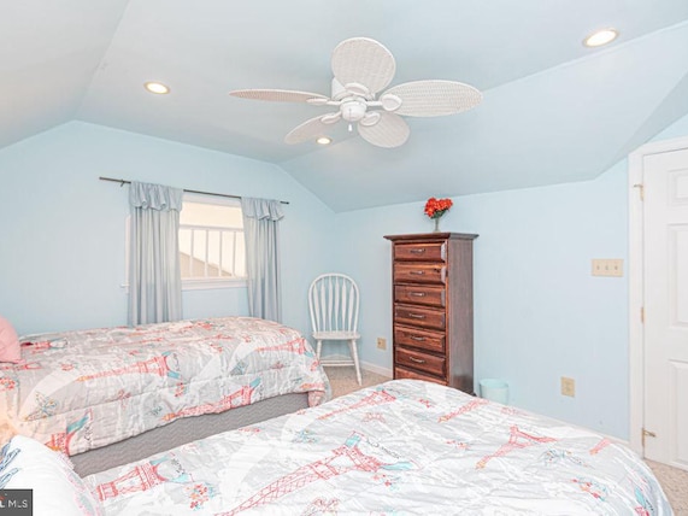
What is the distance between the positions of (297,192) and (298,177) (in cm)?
18

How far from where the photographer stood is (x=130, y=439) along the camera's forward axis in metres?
2.06

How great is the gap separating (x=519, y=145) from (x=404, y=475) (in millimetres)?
2549

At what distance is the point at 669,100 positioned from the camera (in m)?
2.14

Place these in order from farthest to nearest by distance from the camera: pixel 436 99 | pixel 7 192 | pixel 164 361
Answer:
pixel 7 192, pixel 164 361, pixel 436 99

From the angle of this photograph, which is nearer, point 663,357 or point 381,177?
point 663,357

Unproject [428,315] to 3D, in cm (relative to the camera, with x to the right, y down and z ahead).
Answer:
(72, 49, 321)

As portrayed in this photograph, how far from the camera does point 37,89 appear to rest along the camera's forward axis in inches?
82.8

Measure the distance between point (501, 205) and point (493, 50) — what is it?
154 cm

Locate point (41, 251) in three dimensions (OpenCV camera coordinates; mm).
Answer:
(-2382, -53, 2859)

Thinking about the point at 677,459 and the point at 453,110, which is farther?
the point at 677,459

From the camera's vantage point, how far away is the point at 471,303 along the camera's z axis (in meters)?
3.42

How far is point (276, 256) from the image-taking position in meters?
4.17

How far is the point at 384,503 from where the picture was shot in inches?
36.8

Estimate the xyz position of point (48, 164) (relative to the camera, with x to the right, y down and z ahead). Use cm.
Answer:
(-236, -75, 290)

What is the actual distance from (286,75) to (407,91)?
954 mm

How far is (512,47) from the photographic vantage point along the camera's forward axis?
2.00 meters

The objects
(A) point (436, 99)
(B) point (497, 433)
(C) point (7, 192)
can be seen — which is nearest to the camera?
(B) point (497, 433)

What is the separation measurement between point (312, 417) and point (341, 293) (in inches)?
125

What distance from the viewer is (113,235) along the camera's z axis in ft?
10.5

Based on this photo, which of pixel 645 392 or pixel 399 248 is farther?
pixel 399 248

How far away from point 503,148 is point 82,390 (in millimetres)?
3173

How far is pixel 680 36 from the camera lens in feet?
6.10
